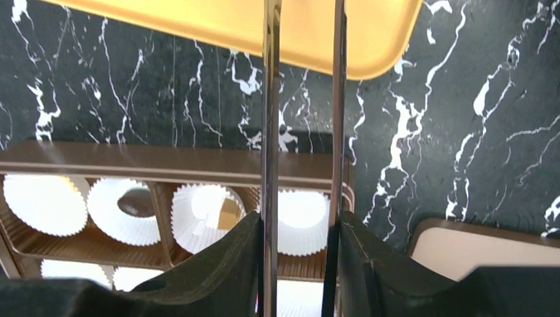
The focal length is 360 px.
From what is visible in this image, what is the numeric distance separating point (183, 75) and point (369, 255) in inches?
9.92

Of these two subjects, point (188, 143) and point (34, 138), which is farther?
point (34, 138)

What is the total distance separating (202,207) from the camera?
0.326m

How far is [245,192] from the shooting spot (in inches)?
12.15

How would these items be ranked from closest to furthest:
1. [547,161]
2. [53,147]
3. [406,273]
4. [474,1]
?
[406,273] → [474,1] → [547,161] → [53,147]

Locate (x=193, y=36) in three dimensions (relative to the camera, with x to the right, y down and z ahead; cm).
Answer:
(-6.3, -8.9, 27.2)

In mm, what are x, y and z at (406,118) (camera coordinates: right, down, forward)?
(103, -32, 285)

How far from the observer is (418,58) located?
10.43 inches

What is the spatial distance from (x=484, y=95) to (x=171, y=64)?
24.9cm

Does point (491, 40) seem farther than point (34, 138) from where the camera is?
No

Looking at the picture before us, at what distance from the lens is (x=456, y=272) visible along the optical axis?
33.5cm

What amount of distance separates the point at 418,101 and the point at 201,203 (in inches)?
7.99

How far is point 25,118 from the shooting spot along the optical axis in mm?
346

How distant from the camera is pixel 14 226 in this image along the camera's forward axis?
35.0cm

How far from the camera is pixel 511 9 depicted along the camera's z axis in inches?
9.48

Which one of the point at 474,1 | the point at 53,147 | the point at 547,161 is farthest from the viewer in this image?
the point at 53,147

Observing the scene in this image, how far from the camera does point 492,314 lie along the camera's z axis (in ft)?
0.107

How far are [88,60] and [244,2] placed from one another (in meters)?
0.144

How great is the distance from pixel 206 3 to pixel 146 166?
13.3 centimetres

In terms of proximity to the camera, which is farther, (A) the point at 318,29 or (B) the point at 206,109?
(B) the point at 206,109

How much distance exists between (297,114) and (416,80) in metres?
0.097

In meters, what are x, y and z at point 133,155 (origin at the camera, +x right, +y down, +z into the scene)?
(-0.124, -0.002, 0.316)

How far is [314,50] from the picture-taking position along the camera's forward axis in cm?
27.2
